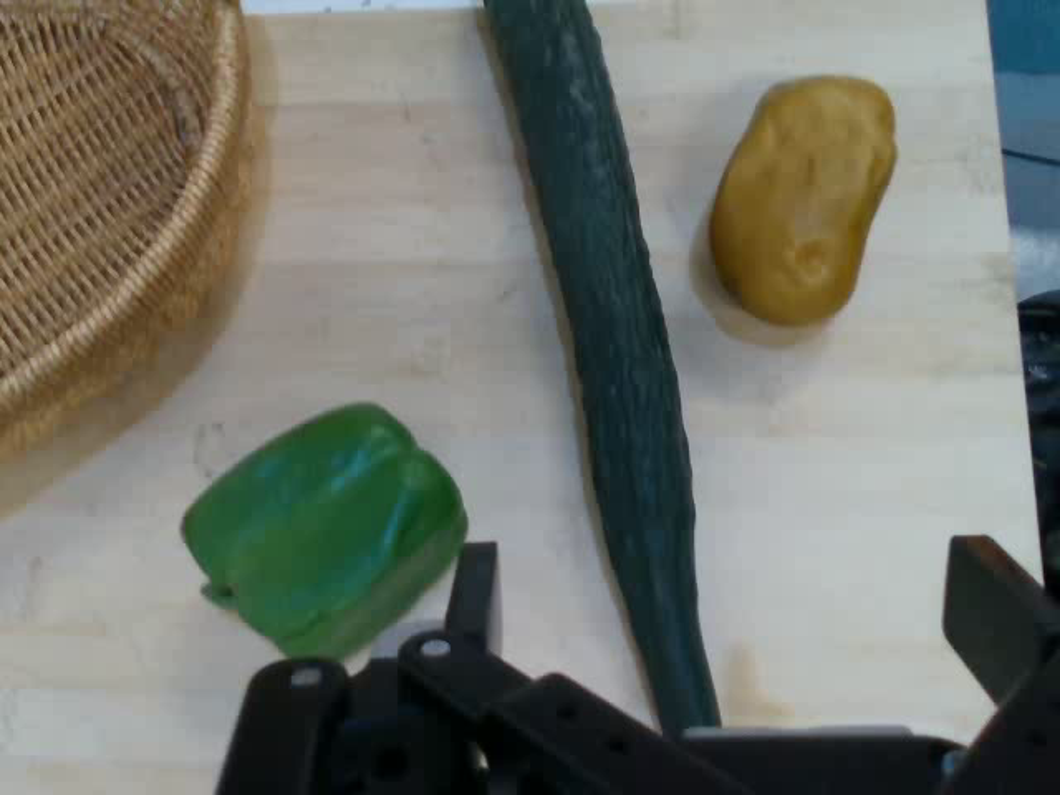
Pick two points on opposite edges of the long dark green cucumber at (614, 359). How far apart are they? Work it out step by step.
Real size ≈ 3.3 cm
Edges: (577, 368), (668, 348)
Size in the image = √((668 − 577)² + (368 − 348)²) = 93 px
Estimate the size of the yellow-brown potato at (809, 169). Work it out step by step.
Real size ≈ 8.6 cm
Edges: (761, 316), (839, 78)
Size in the image = √((839 − 761)² + (316 − 78)²) = 250 px
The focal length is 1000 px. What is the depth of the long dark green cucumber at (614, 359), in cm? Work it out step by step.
Depth = focal length × real size / size in the image = 1000 × 3.3 / 93 = 35.5 cm
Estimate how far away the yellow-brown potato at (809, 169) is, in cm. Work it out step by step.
Depth = focal length × real size / size in the image = 1000 × 8.6 / 250 = 34.4 cm
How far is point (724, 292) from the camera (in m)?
0.391
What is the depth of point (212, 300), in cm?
41.2
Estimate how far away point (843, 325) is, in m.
0.383
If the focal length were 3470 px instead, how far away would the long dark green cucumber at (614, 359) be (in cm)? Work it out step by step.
Depth = focal length × real size / size in the image = 3470 × 3.3 / 93 = 123.1 cm
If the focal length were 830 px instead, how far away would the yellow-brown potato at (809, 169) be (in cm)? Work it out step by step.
Depth = focal length × real size / size in the image = 830 × 8.6 / 250 = 28.6 cm
